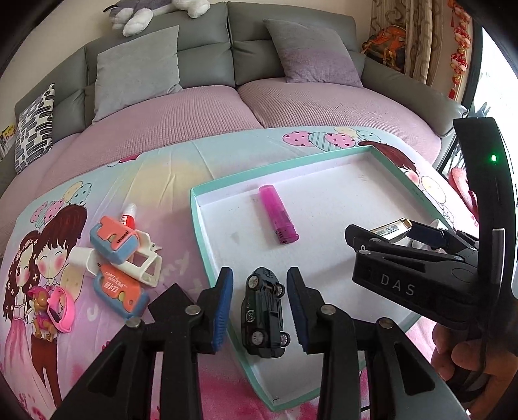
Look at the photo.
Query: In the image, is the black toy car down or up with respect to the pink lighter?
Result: Down.
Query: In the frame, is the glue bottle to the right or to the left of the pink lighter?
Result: Left.
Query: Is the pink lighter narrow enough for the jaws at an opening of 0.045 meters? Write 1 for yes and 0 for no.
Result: 1
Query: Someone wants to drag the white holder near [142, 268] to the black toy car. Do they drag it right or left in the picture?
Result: Right.
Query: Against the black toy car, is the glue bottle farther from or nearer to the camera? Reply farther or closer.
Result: Farther.
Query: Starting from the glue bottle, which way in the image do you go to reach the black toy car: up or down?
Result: Down.
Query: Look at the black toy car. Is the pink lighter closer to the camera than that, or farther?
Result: Farther.
